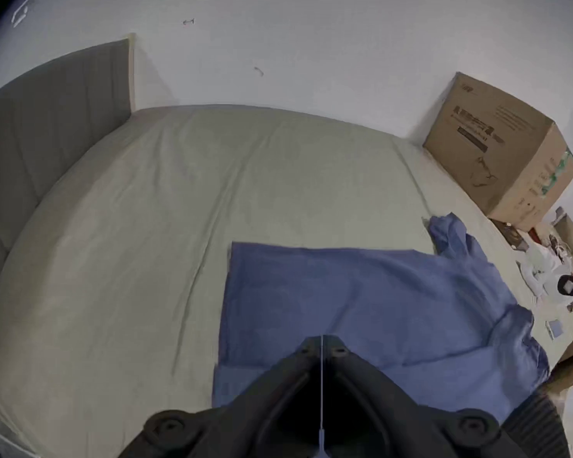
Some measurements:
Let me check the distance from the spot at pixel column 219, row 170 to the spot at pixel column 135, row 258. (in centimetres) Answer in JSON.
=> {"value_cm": 26.8}
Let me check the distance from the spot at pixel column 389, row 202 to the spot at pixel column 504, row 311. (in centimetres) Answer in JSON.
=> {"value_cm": 38.1}
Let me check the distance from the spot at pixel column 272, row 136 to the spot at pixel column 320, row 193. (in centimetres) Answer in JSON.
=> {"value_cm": 30.5}
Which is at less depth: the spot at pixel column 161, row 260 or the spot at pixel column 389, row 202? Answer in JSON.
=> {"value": "spot at pixel column 161, row 260"}
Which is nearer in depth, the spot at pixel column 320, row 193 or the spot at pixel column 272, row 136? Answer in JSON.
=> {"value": "spot at pixel column 320, row 193"}
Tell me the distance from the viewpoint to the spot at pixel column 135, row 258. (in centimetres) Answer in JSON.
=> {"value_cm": 28.8}
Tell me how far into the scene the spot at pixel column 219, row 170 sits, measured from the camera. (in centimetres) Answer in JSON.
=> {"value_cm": 47.8}
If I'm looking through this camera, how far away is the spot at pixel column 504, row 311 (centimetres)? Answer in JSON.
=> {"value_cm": 28.2}
